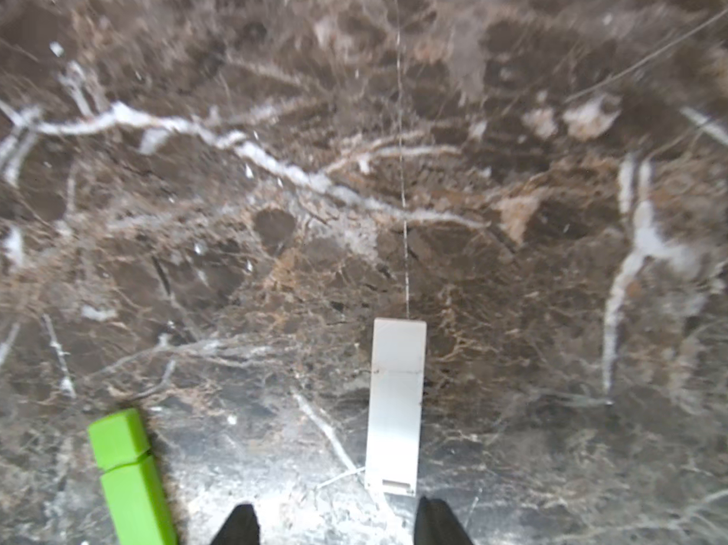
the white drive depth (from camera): 13.5 cm.
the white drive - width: 1.8 cm.
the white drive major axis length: 5.6 cm.
